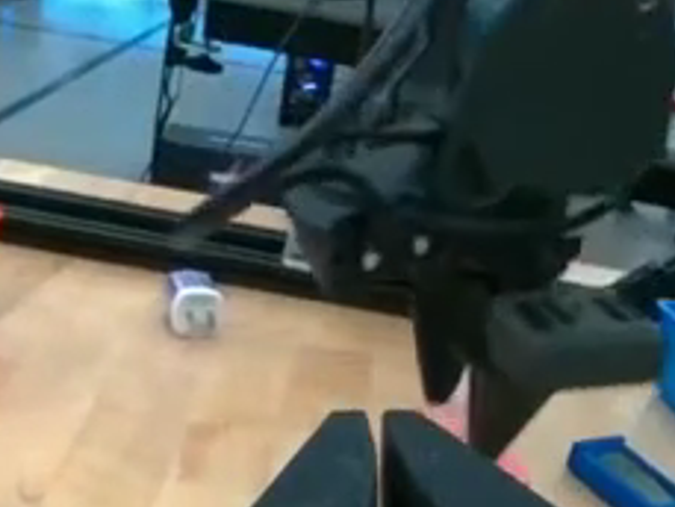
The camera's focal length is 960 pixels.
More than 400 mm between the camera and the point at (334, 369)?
Yes.
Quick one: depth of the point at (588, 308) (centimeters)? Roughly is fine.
33 cm.
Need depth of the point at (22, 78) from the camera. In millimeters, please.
4399 mm.
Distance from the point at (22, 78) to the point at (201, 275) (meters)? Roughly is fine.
4.15 m.
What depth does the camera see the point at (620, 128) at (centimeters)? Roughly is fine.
28 cm.
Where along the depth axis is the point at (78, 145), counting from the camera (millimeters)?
3567 mm.
